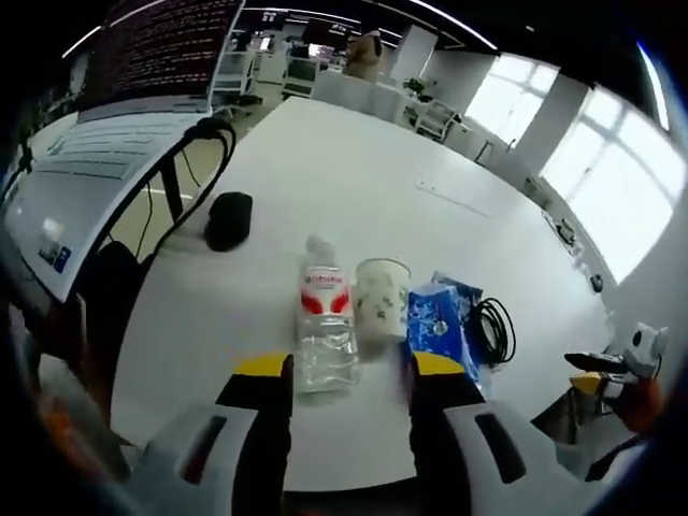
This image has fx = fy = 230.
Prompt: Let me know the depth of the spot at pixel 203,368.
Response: 16.7 cm.

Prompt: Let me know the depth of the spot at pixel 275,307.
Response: 23.7 cm.

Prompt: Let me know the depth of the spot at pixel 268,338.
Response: 21.3 cm.

